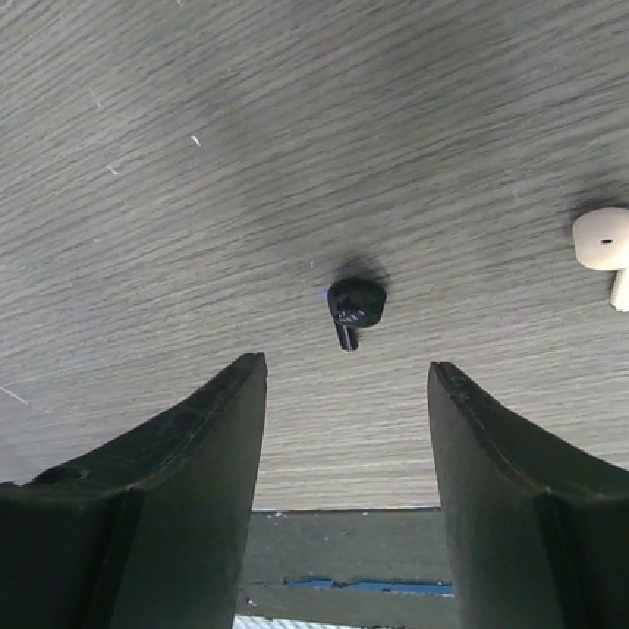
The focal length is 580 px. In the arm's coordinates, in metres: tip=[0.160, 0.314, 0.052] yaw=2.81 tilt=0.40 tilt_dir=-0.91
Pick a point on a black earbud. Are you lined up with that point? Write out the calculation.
Black earbud: pixel (355, 298)
Going straight down, the gripper lands at: (379, 306)
Offset right in the image: about -0.007 m
Offset up in the image: about 0.003 m
Image right, in the arm's axes = (cos(yaw), sin(yaw)) = (cos(2.81), sin(2.81)) = (-0.946, 0.326)
Image up, in the arm's axes = (-sin(yaw), cos(yaw)) = (-0.326, -0.946)
Move = offset right * image right + offset up * image up = -0.007 * (-0.946, 0.326) + 0.003 * (-0.326, -0.946) = (0.006, -0.005) m
Goal = tip + move = (0.160, 0.314) + (0.006, -0.005) = (0.166, 0.309) m
Distance to move = sqrt(0.006^2 + (-0.005)^2) = 0.008 m
Lined up (within 0.02 m)? 0.008 < 0.02, so yes
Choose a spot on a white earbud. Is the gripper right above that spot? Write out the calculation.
White earbud: pixel (612, 235)
Going straight down, the gripper lands at: (379, 306)
Offset right in the image: about 0.056 m
Offset up in the image: about 0.037 m
Image right, in the arm's axes = (cos(yaw), sin(yaw)) = (cos(2.81), sin(2.81)) = (-0.946, 0.326)
Image up, in the arm's axes = (-sin(yaw), cos(yaw)) = (-0.326, -0.946)
Move = offset right * image right + offset up * image up = 0.056 * (-0.946, 0.326) + 0.037 * (-0.326, -0.946) = (-0.065, -0.017) m
Goal = tip + move = (0.160, 0.314) + (-0.065, -0.017) = (0.095, 0.297) m
Distance to move = sqrt((-0.065)^2 + (-0.017)^2) = 0.067 m
Lined up (within 0.02 m)? 0.067 >= 0.02, so no
